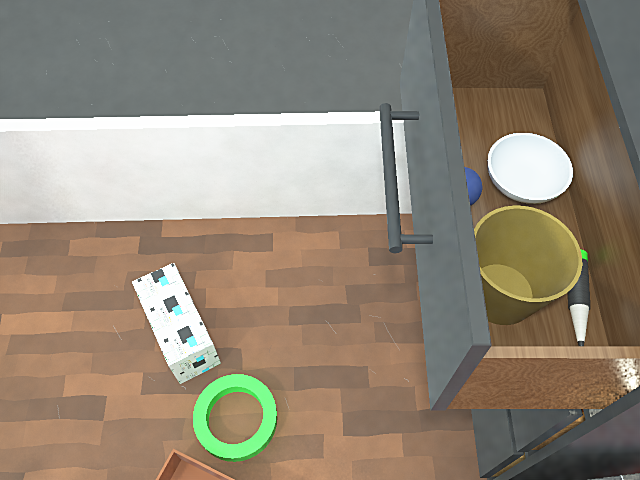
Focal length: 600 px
How far is the box at [176, 323] from where the picture was taken?
A. 138.9 cm
B. 238.9 cm
C. 80.8 cm
Answer: C
Please tell me whether the bowl at [529, 168] or the spot at pixel [592, 433] is farther from the camera.
A. the spot at pixel [592, 433]
B. the bowl at [529, 168]
Answer: B
Distance, the bowl at [529, 168] to the spot at pixel [312, 186]?
A. 38.0 cm
B. 18.8 cm
C. 156.2 cm
D. 77.1 cm
Answer: A
Say the depth of the spot at pixel [312, 186].
A. 45.1 cm
B. 92.0 cm
Answer: B
